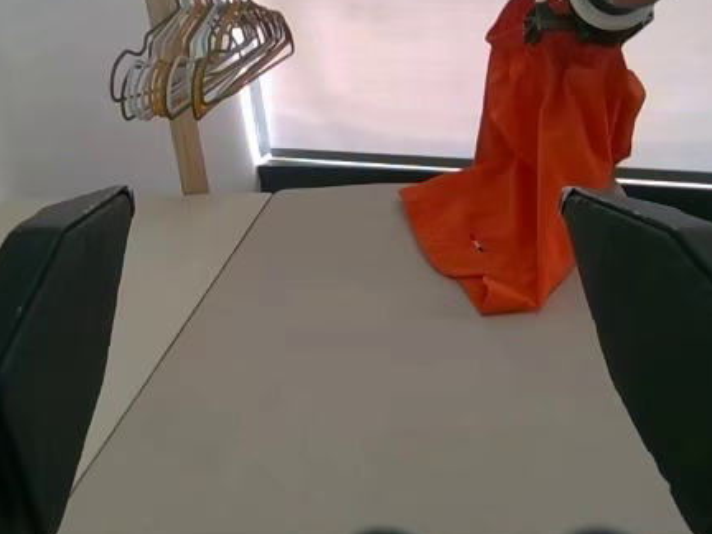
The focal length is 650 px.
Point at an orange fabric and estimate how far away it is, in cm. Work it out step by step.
Location: (561, 99)
Edges: (458, 280), (588, 45)
Size in the image = √((588 - 458)² + (280 - 45)²) = 269 px
Real size ≈ 23.4 cm
Depth = focal length · real size / size in the image = 650 · 23.4 / 269 = 56.5 cm
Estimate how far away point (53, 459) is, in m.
0.07
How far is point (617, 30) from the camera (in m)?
0.52
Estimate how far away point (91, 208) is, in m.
0.09
